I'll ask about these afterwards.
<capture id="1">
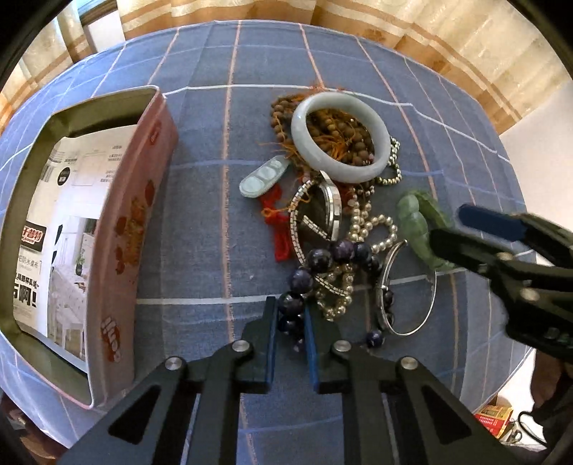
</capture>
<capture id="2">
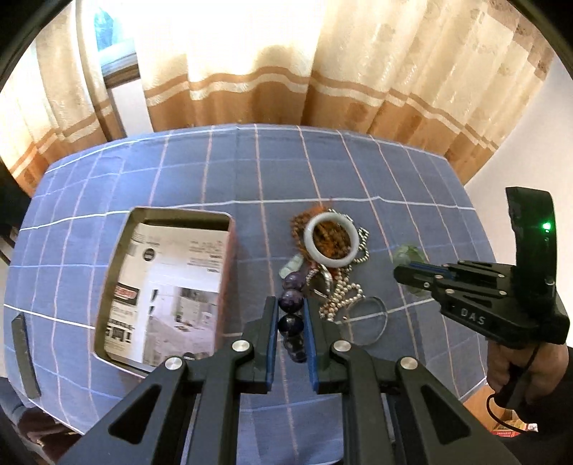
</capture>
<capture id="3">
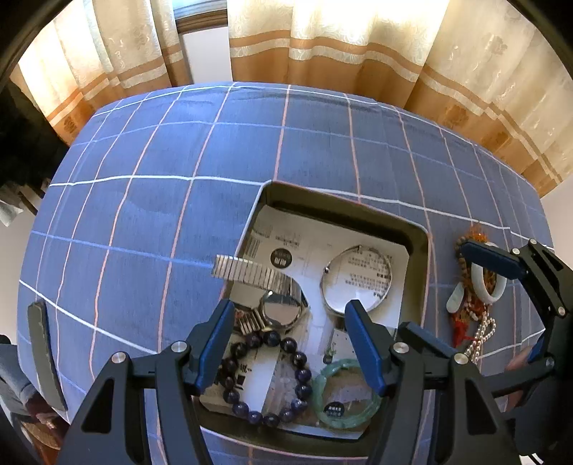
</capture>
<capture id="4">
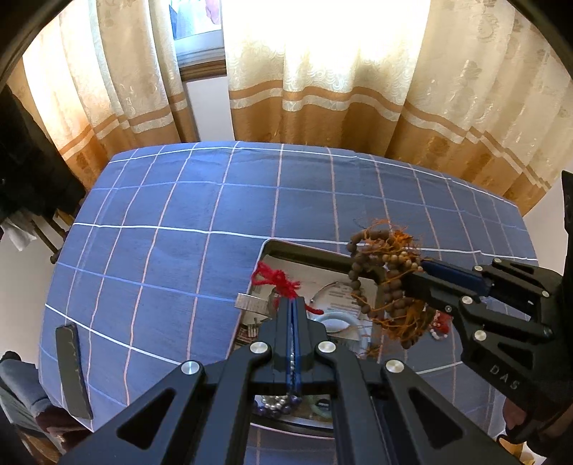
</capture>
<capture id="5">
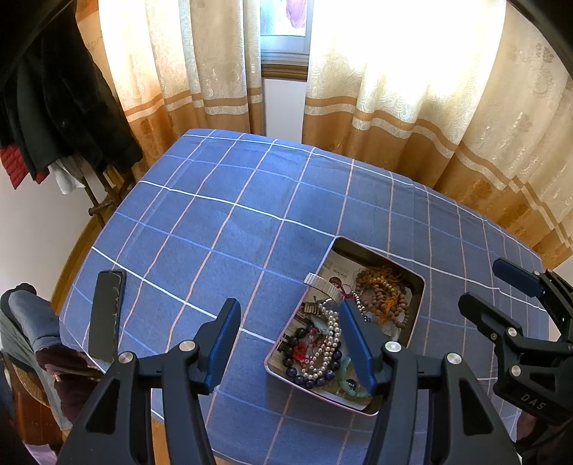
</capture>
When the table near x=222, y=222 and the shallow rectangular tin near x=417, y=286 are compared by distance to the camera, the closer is the shallow rectangular tin.
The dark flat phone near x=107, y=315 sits 10.2 inches from the camera.
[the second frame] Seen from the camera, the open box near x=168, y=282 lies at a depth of 9.8 inches.
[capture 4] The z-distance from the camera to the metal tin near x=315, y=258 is 10.7 inches.
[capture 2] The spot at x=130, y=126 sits 25.2 inches from the camera.
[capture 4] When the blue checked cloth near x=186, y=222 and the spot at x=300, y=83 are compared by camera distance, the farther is the spot at x=300, y=83.
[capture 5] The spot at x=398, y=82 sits 18.1 inches from the camera.
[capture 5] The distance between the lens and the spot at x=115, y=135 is 25.6 inches.
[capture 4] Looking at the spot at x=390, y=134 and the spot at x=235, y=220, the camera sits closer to the spot at x=235, y=220.
